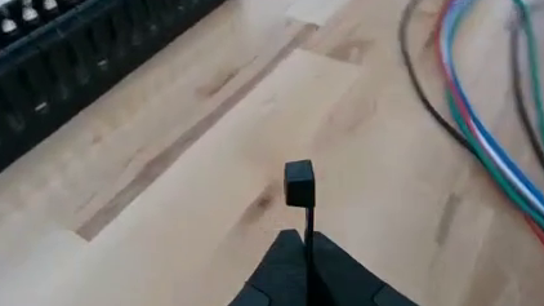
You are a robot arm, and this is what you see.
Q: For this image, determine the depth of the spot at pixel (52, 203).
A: 188 millimetres.
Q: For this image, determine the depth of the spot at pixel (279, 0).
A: 312 millimetres.
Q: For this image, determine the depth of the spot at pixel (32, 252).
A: 170 millimetres.
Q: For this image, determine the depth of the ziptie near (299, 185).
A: 96 millimetres.
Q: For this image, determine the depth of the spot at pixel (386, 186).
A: 183 millimetres.
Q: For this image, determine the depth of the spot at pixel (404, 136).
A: 205 millimetres.
